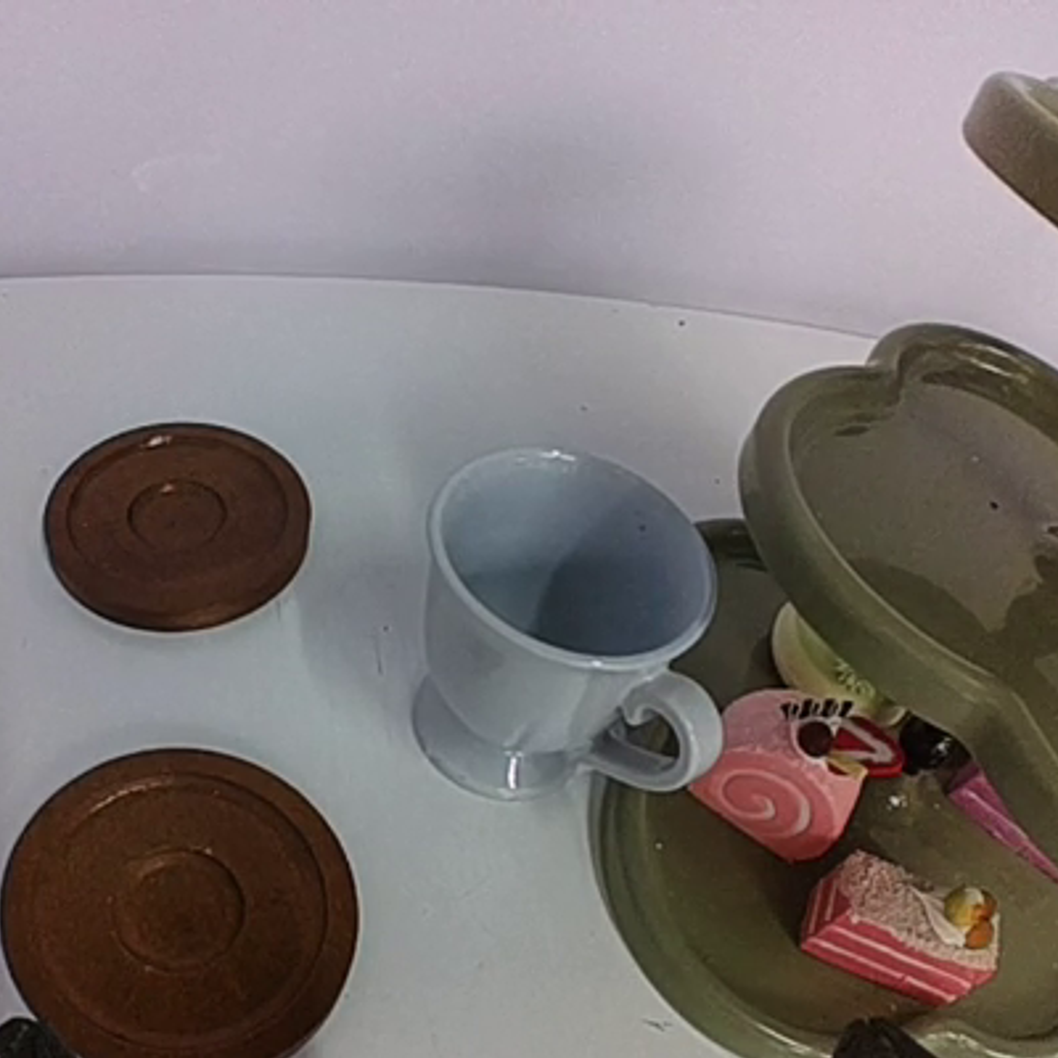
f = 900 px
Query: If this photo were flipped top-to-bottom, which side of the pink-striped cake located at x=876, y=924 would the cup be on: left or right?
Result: left
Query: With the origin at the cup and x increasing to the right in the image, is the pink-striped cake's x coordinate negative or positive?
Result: positive
